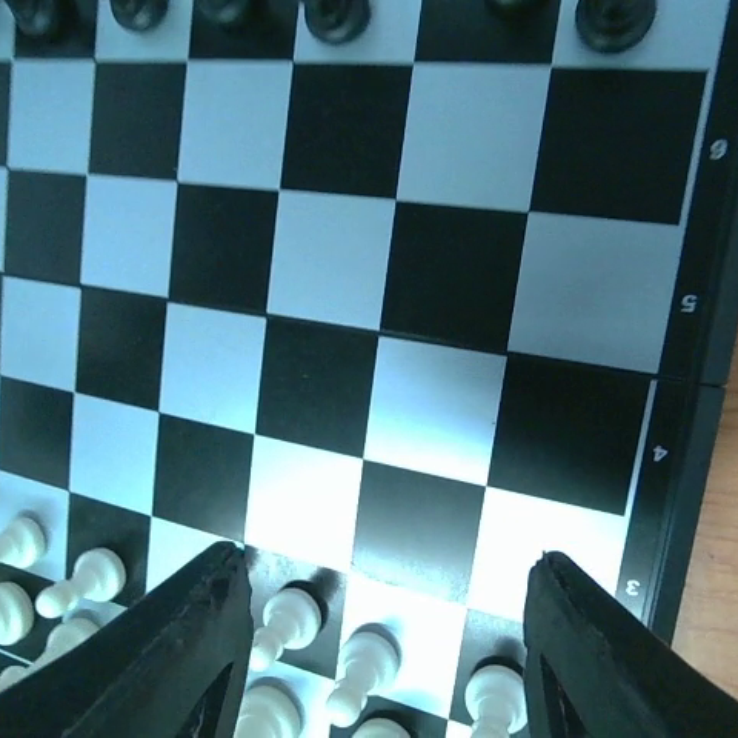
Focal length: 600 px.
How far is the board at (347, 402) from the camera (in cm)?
15.3
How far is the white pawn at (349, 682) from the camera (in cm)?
14.7
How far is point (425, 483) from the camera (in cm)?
14.9
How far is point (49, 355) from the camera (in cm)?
18.4
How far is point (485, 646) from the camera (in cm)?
14.8
